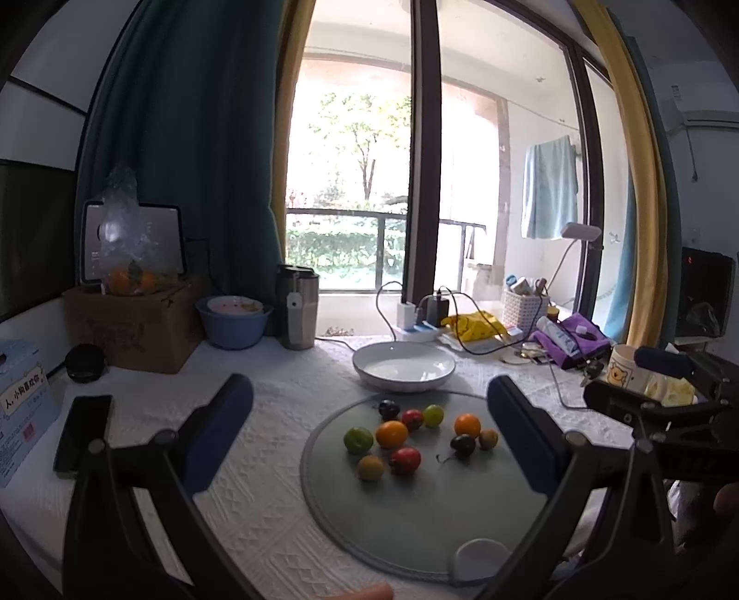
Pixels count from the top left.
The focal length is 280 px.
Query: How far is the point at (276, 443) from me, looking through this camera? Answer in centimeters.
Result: 28.4
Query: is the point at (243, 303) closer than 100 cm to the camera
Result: Yep
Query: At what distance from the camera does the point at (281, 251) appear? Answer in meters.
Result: 0.572
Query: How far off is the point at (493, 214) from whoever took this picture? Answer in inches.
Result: 84.3
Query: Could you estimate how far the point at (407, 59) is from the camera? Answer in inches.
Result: 27.4
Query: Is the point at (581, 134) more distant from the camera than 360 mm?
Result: Yep
